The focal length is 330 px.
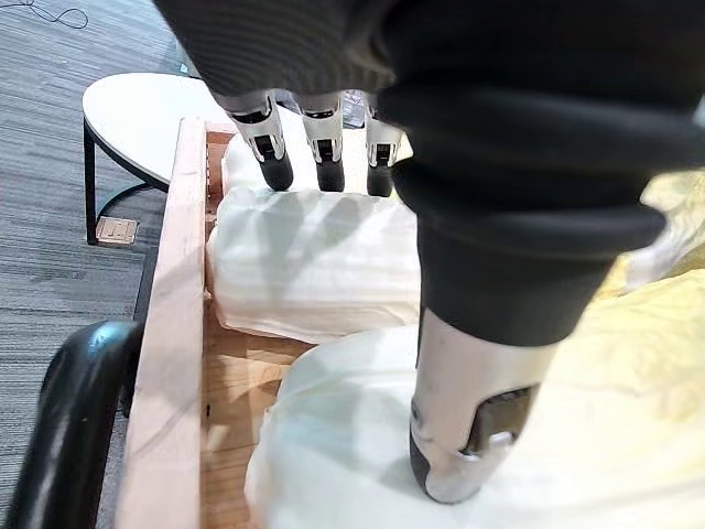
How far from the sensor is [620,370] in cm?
16.1

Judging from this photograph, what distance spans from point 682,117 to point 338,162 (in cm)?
14.4

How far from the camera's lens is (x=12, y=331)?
67.2cm

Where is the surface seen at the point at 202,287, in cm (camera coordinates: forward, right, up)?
(13.0, -6.2, -0.5)

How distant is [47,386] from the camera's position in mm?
92

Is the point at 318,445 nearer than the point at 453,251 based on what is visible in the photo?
No

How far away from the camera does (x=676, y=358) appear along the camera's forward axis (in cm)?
17.2

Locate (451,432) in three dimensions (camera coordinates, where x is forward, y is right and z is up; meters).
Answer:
(0.079, 0.021, -0.037)

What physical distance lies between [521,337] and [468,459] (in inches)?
1.47

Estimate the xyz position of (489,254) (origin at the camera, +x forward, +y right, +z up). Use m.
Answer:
(0.057, 0.022, 0.004)

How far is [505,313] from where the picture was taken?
0.202 ft

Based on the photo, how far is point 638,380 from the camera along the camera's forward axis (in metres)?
0.16

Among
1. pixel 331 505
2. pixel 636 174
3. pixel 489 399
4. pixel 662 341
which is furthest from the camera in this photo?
pixel 662 341

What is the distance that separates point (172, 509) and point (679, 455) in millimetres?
188

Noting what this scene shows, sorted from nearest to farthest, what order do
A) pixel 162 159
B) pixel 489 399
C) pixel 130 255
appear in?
pixel 489 399, pixel 162 159, pixel 130 255

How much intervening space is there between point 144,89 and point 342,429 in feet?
3.22

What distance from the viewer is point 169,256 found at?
0.14 meters

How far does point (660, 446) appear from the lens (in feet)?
0.45

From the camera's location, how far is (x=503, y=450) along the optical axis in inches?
3.18

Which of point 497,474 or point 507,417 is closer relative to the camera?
point 507,417

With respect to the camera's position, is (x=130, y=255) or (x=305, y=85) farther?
(x=130, y=255)

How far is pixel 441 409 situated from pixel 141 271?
1010mm
